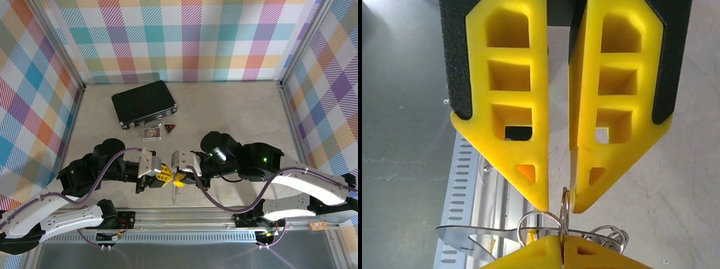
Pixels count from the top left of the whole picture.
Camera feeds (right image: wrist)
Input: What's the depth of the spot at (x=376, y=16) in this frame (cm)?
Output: The camera is 59.9 centimetres from the spot at (x=376, y=16).
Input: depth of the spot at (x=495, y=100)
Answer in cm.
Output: 7.9 centimetres or so.
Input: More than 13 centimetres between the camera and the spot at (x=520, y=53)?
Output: Nope
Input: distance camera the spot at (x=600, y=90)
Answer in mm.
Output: Maybe 88 millimetres.
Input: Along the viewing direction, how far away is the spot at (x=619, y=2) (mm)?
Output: 74 millimetres, roughly.
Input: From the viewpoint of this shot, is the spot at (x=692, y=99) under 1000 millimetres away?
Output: Yep
